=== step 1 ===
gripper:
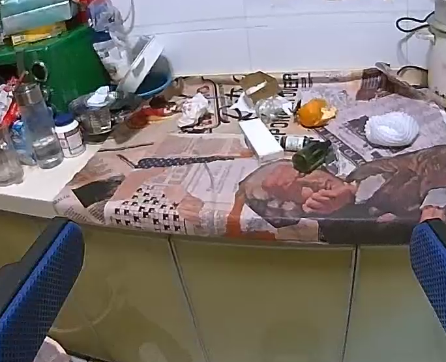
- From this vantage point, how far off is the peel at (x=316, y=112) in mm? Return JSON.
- {"estimate_mm": 824}
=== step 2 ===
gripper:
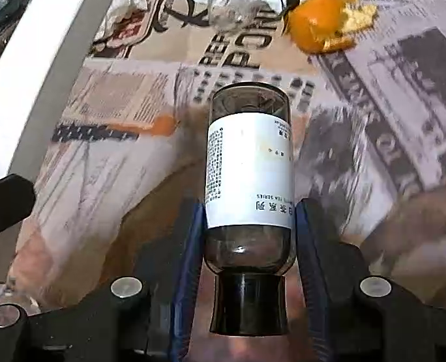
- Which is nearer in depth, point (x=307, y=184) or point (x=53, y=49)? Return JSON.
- {"estimate": "point (x=53, y=49)"}
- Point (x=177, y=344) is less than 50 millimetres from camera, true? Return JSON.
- {"estimate": false}
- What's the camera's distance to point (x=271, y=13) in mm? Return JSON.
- {"estimate_mm": 425}
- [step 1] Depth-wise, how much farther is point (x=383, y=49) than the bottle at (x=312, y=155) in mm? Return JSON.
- {"estimate_mm": 231}
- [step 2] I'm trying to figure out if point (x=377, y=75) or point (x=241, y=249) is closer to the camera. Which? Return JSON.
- {"estimate": "point (x=241, y=249)"}
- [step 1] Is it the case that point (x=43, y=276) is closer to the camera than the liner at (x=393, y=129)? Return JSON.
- {"estimate": true}
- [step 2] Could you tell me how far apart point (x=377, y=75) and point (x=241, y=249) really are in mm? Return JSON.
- {"estimate_mm": 287}
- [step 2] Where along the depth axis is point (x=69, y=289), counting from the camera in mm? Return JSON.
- {"estimate_mm": 301}
